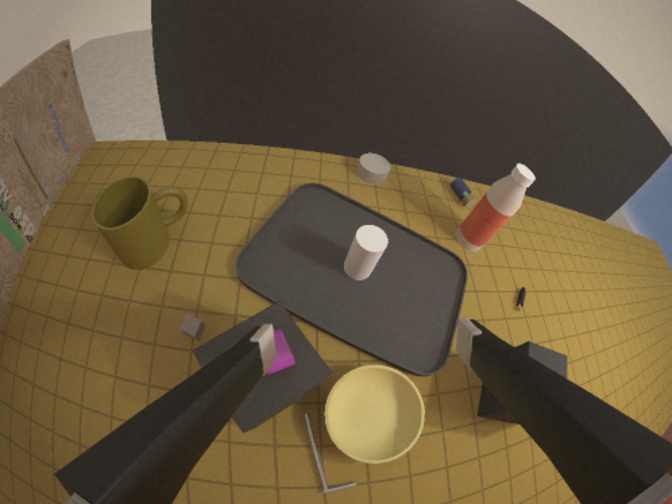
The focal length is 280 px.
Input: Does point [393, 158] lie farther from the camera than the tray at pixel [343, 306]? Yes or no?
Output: yes
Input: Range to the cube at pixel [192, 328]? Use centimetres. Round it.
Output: 25 centimetres
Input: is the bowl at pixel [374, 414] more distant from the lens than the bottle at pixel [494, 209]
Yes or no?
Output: no
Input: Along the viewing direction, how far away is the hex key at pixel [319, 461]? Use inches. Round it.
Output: 8 inches
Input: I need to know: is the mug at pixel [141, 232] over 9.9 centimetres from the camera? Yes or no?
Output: yes
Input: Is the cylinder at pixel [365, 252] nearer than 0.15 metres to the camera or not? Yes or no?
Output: no
